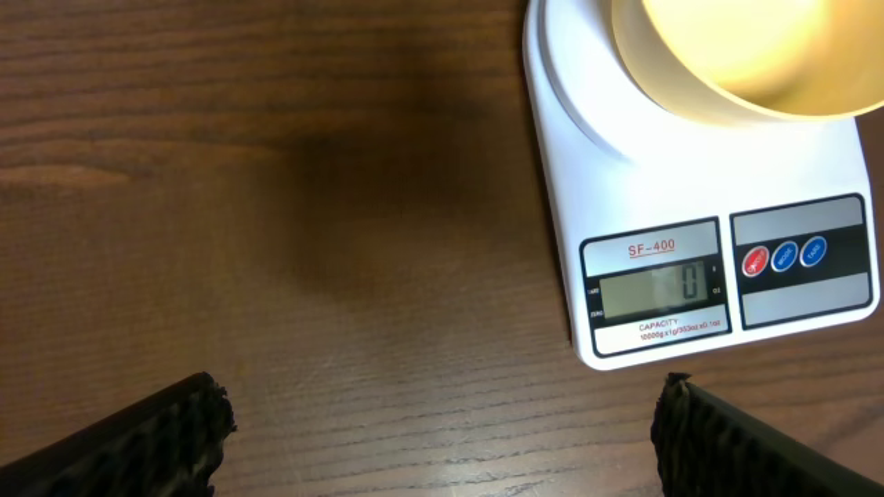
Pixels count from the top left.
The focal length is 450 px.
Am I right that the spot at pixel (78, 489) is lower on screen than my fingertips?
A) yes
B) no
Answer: A
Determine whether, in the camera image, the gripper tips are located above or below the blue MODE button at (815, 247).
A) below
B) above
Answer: A
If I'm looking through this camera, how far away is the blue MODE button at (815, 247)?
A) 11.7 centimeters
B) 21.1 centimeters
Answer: B
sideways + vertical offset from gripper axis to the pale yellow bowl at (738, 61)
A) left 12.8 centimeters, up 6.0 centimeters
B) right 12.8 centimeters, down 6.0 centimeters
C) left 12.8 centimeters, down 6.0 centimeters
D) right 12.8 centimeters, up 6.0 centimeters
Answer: D
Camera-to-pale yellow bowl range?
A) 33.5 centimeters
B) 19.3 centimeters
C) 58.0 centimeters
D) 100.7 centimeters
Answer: B
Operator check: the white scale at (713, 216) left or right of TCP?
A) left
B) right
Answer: B
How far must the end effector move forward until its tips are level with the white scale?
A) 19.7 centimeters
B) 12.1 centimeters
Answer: B
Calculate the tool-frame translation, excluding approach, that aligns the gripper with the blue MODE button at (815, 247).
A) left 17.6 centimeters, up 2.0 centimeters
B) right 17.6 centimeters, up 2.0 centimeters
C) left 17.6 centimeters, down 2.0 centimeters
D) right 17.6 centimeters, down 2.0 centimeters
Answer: D
